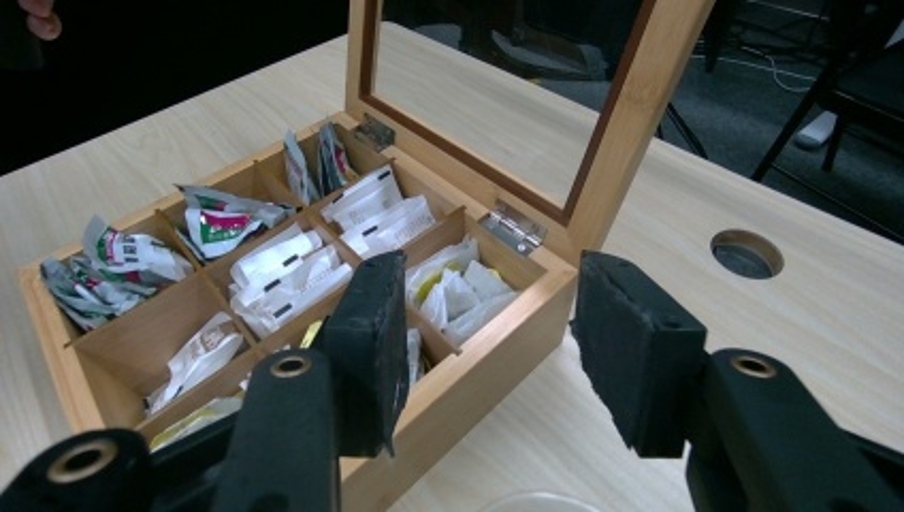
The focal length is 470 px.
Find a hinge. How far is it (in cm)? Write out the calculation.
Location: (517, 229)
Endpoints: (489, 211), (539, 244)
Size in the image = sqrt((539 - 489)^2 + (244 - 211)^2) = 60 px
Actual size: about 3.7 cm
Distance = focal length * actual size / size in the image = 470 * 3.7 / 60 = 29.0 cm
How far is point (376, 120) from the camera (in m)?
0.338
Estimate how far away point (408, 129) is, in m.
0.317
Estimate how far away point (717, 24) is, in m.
1.469
